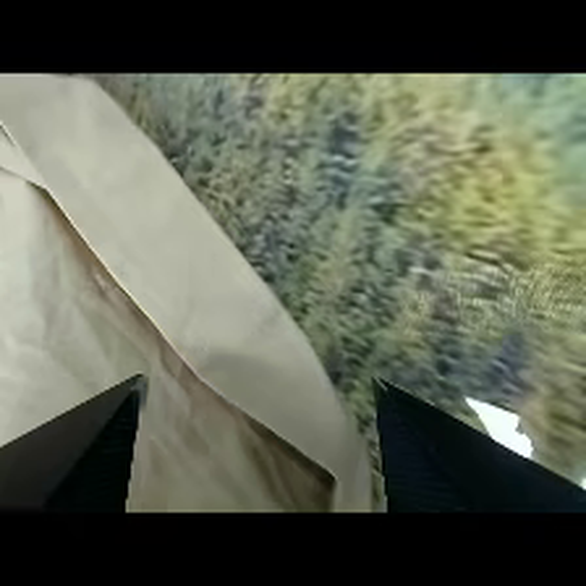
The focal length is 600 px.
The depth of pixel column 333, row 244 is 195 mm.
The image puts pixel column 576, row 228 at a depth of 155 mm.
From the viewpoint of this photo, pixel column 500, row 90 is 155 mm away.
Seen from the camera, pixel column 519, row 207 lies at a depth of 161 mm.
